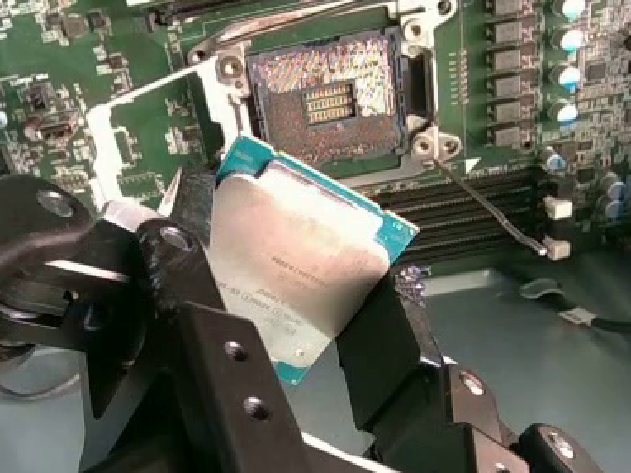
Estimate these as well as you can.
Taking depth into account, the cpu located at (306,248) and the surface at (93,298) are 51 millimeters apart.
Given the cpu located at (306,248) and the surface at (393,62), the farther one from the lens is the surface at (393,62).
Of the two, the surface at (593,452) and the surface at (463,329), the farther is the surface at (463,329).
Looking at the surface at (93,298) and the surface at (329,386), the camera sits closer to the surface at (93,298).
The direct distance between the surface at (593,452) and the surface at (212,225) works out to 161 millimeters.
